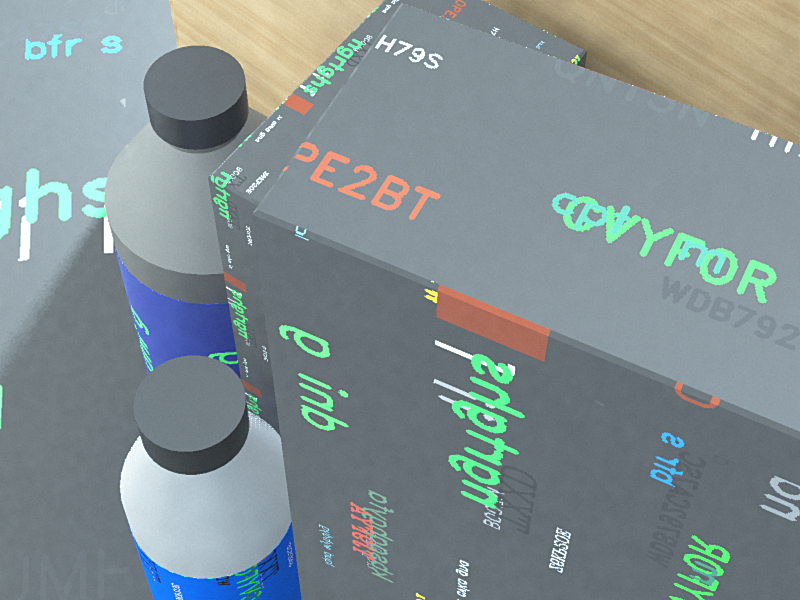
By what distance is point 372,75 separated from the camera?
0.867ft

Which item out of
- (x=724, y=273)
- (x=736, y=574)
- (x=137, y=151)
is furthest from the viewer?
(x=137, y=151)

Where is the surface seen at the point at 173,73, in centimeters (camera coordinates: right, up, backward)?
(-6.7, 6.7, -43.9)

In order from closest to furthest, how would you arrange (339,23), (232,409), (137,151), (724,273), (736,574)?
(724,273), (736,574), (232,409), (137,151), (339,23)

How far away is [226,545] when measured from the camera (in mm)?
418

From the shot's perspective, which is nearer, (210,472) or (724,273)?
(724,273)

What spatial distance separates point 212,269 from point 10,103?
0.770 ft

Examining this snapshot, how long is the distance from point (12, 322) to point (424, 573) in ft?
1.00

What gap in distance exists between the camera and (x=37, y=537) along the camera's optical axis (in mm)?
531

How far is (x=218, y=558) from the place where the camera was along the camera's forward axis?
42.1 centimetres

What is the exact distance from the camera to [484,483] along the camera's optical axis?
283mm

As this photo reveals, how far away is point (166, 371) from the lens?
40.3 cm

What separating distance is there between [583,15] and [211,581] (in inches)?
7.77

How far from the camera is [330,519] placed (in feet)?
1.09

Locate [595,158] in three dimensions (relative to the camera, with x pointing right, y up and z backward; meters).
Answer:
(0.033, 0.024, -0.254)

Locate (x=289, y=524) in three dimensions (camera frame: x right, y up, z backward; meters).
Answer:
(-0.033, -0.067, -0.440)

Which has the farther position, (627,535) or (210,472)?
(210,472)

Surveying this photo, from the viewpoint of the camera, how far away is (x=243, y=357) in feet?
1.53

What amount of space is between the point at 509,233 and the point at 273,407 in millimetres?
247

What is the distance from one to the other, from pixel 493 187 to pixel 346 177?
0.03 meters

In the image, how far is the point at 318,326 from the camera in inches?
10.47

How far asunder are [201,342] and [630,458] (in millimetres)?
262
